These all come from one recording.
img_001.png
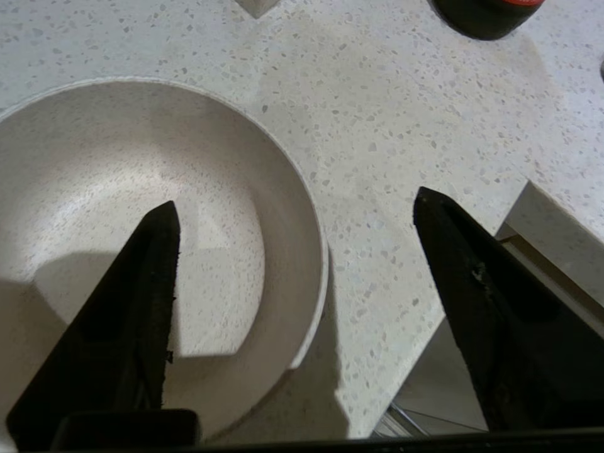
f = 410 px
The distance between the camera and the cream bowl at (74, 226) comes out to 16.0 centimetres.
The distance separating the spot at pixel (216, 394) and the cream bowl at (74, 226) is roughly 8.8 centimetres.
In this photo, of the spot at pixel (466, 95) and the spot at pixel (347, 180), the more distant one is the spot at pixel (466, 95).
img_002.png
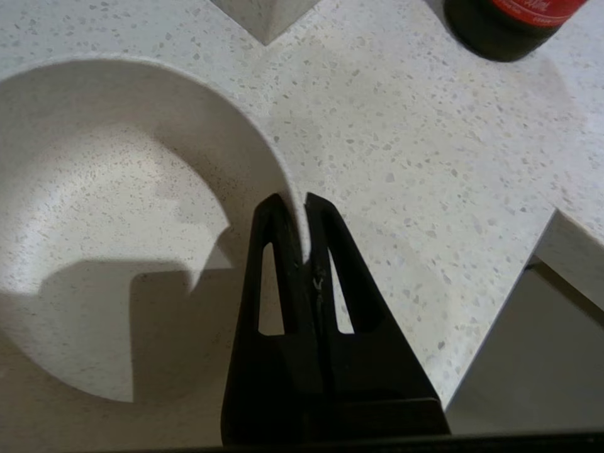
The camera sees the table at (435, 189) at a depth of 20.3 centimetres.
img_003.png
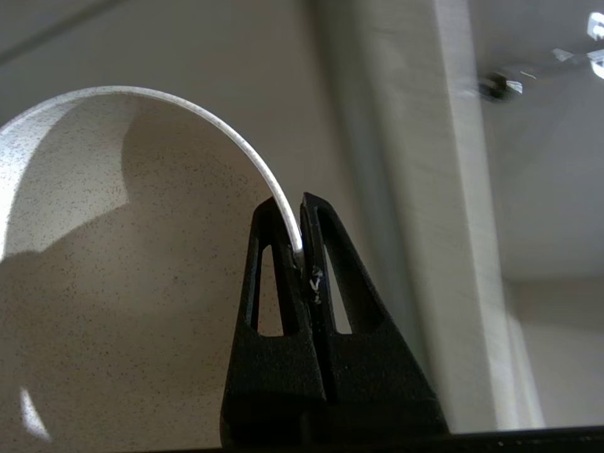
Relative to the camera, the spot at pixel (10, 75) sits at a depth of 32.1 centimetres.
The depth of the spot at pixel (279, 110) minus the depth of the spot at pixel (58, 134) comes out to 12.3 centimetres.
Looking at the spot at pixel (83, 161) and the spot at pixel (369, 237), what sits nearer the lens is the spot at pixel (83, 161).
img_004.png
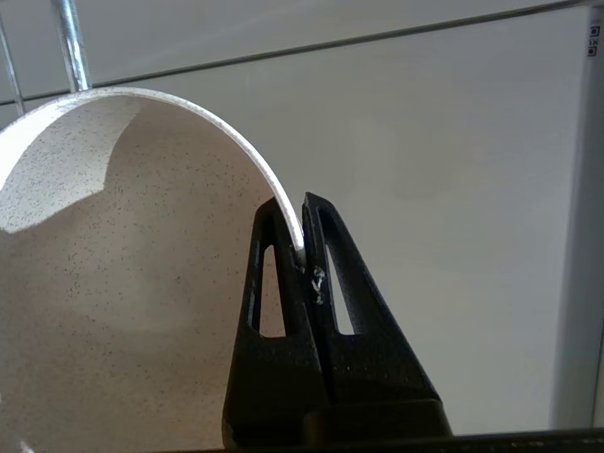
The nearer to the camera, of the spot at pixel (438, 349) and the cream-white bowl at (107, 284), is the cream-white bowl at (107, 284).
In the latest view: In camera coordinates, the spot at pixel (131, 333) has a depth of 17.1 centimetres.
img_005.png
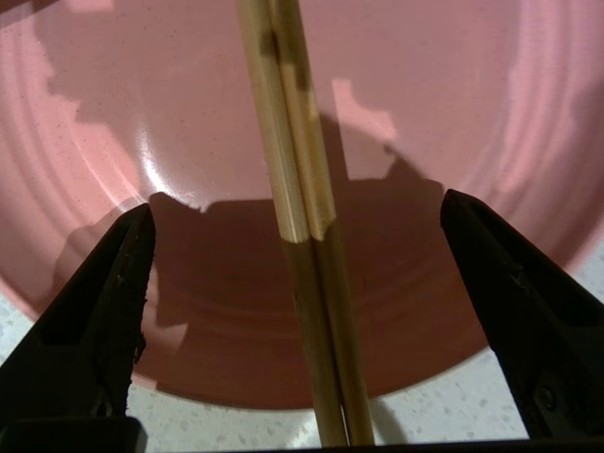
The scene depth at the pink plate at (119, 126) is 12.9 centimetres.
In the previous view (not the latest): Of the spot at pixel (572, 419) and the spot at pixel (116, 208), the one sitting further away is the spot at pixel (572, 419).
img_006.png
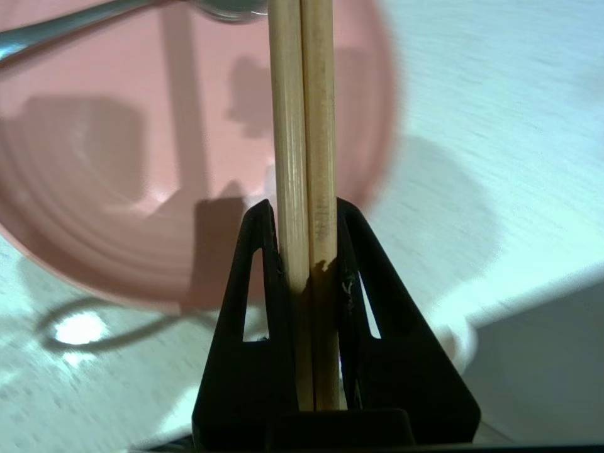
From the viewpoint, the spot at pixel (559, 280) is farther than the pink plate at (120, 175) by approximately 7.3 centimetres.
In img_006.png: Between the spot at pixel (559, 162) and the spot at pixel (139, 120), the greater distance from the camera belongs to the spot at pixel (559, 162).
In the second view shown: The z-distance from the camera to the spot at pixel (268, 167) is 12.6 centimetres.
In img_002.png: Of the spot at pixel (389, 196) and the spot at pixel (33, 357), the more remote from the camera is the spot at pixel (389, 196).
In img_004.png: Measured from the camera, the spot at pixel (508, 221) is 22.1 centimetres away.
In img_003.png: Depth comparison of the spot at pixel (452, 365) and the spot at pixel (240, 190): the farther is the spot at pixel (452, 365).
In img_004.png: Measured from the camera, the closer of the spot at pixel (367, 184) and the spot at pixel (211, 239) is the spot at pixel (211, 239).
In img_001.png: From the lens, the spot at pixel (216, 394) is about 14.6 centimetres away.
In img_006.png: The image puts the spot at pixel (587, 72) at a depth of 27.2 centimetres.
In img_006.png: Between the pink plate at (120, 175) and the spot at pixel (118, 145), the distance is 1.5 centimetres.
